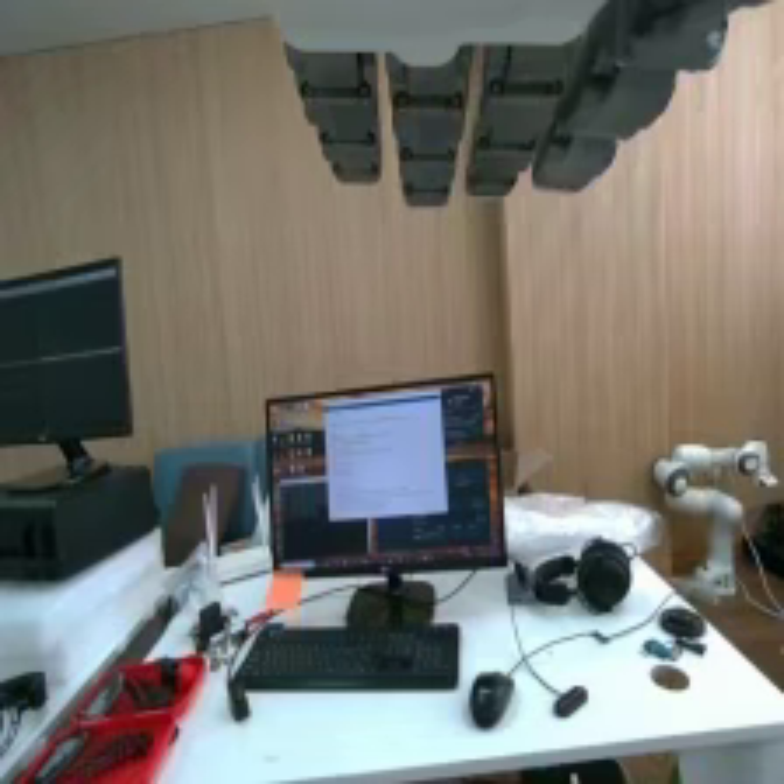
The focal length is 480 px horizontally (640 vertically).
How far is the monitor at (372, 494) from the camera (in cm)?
109.0
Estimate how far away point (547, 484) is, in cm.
253.1
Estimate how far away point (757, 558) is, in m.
2.60
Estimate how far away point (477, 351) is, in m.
2.72
